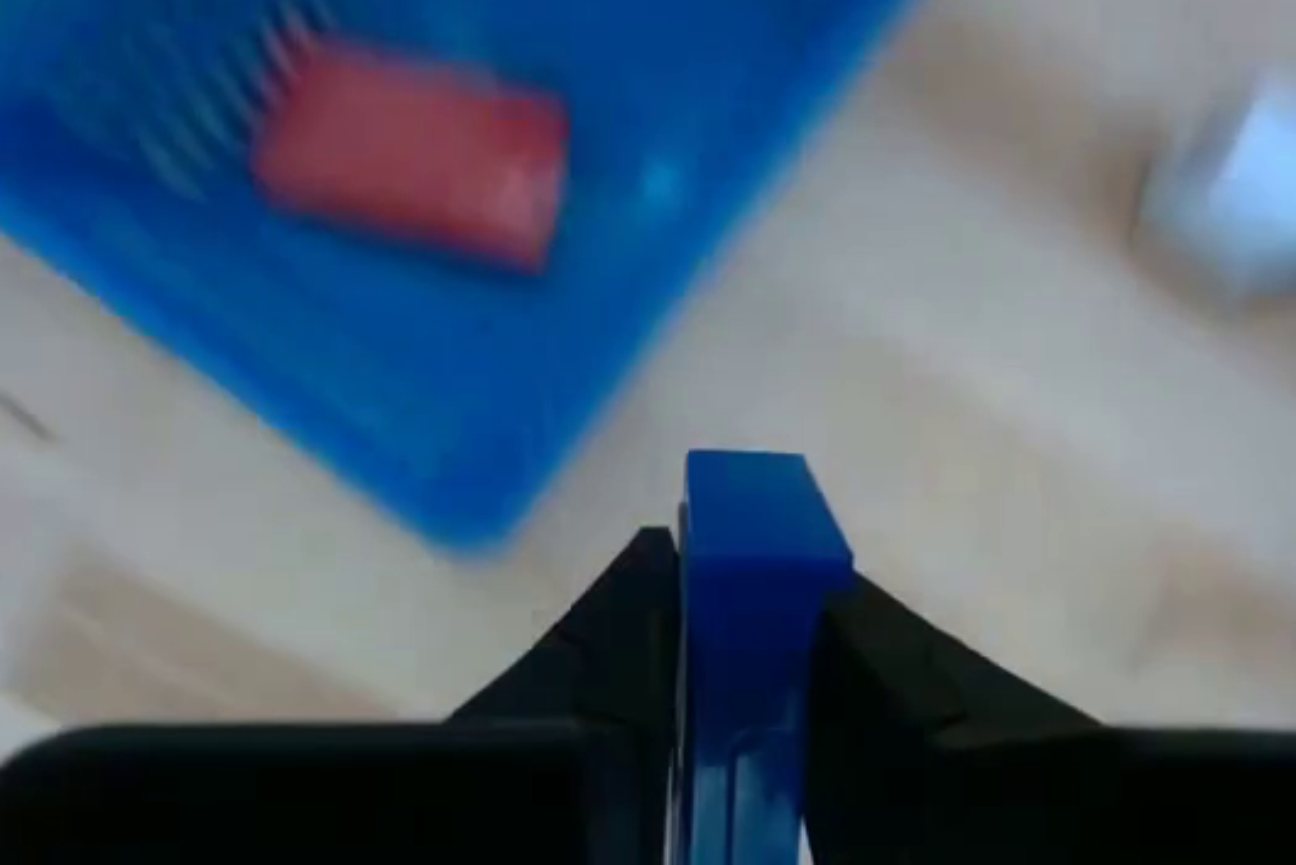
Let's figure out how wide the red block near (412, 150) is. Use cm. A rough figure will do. It's about 4 cm across.
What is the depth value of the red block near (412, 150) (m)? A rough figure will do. It's about 0.17 m away.
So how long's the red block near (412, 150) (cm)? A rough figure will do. Roughly 6 cm at its longest.
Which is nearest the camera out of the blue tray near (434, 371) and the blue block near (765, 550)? The blue block is closest.
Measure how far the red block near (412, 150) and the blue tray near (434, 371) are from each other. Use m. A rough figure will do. The distance is about 0.05 m.
